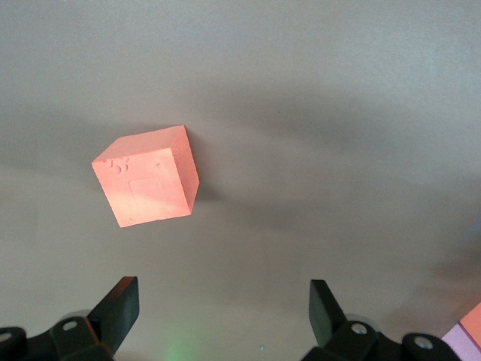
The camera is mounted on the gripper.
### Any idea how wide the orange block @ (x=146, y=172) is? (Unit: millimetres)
Around 78 mm, I'd say.

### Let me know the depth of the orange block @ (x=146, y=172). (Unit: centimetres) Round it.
22 cm.

